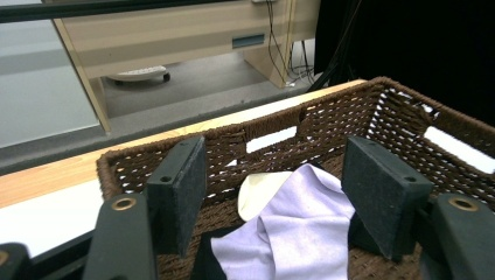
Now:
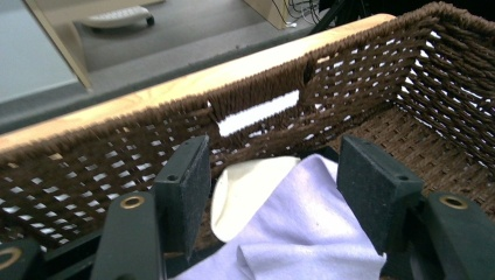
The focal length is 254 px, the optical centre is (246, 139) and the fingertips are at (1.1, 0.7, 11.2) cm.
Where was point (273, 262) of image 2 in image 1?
[281, 226]
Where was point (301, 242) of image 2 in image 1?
[298, 217]
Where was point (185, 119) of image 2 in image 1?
[228, 138]
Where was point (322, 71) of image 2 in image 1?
[311, 115]
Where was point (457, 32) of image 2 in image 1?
[395, 94]
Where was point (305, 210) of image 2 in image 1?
[300, 198]
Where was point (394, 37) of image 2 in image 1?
[356, 96]
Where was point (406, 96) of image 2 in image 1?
[372, 135]
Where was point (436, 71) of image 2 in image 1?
[387, 118]
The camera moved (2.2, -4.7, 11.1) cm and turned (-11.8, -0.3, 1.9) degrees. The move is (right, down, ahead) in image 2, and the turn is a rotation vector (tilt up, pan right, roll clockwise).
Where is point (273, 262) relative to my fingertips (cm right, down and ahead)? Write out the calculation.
In image 1: (281, 226)
Lens distortion: small
With the camera's turn undone = (281, 226) rotated by (11.8, 0.3, -1.9) degrees = (283, 170)
Disparity in y = 170 − 262 = -92 px
Pixels from centre = 170 − 139 = 31 px
Depth = (focal length × move down − pixels from centre × move ahead) / disparity = (254 × (-4.7) − 31 × 11.1) / (-92) = (-1193.8 − 344.1) / (-92) = -1537.9 / (-92) = 16.7 cm
Right of the camera = (x − centre x) × depth / focal length = (273 − 246) × 16.7 / 254 = 1.8 cm
Down from the camera = (y − centre y) × depth / focal length = (262 − 139) × 16.7 / 254 = 8.1 cm
From the fingertips = (right, down, depth) − fingertips = (1.8, 8.1, 16.7) − (1.1, 0.7, 11.2) = (0.7, 7.4, 5.5) cm
Between the fingers? no
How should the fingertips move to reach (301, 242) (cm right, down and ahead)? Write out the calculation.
In image 1: (298, 217)
Lens distortion: small
With the camera's turn undone = (298, 217) rotated by (11.8, 0.3, -1.9) degrees = (299, 161)
Disparity in y = 161 − 242 = -81 px
Pixels from centre = 161 − 139 = 22 px
Depth = (focal length × move down − pixels from centre × move ahead) / disparity = (254 × (-4.7) − 22 × 11.1) / (-81) = (-1193.8 − 244.2) / (-81) = -1438 / (-81) = 17.8 cm
Right of the camera = (x − centre x) × depth / focal length = (301 − 246) × 17.8 / 254 = 3.9 cm
Down from the camera = (y − centre y) × depth / focal length = (242 − 139) × 17.8 / 254 = 7.2 cm
From the fingertips = (right, down, depth) − fingertips = (3.9, 7.2, 17.8) − (1.1, 0.7, 11.2) = (2.8, 6.5, 6.6) cm
Between the fingers? no
